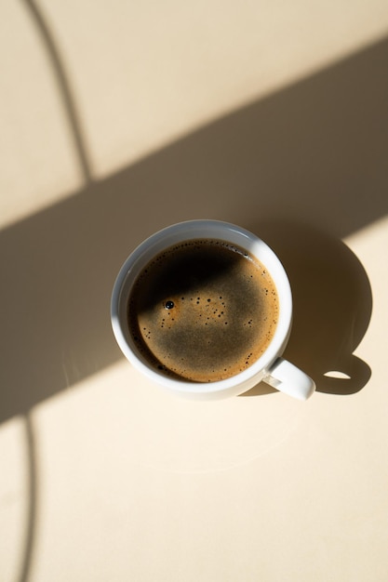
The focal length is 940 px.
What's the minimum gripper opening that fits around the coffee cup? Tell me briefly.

89 mm or so.

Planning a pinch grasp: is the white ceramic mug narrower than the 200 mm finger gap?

yep

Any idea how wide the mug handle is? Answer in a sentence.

It measures about 13 mm.

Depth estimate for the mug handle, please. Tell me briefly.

431 mm.

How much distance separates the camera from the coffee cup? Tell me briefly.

About 479 mm from the camera.

